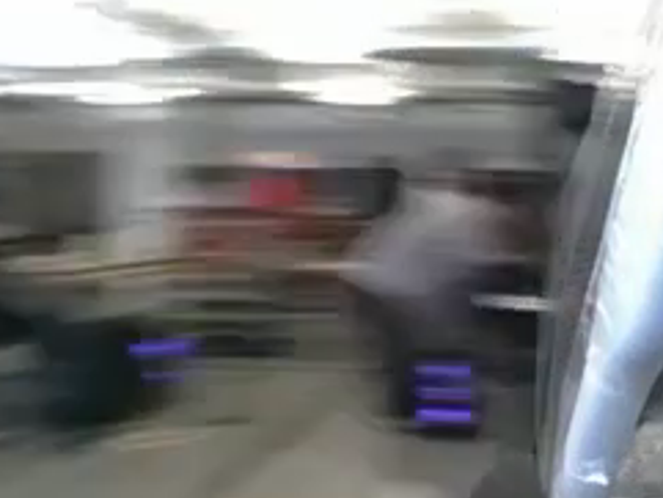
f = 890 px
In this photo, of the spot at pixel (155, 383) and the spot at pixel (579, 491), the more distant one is the spot at pixel (155, 383).
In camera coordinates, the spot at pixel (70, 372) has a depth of 3.81 m.
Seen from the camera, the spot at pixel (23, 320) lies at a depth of 3.81 m.
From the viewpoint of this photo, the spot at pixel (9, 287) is 3.80 m away.
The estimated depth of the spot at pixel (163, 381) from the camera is 3.86 m.
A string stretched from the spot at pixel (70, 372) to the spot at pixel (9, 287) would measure 0.41 m.
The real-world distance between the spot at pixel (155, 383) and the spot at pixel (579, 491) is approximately 3.89 m.
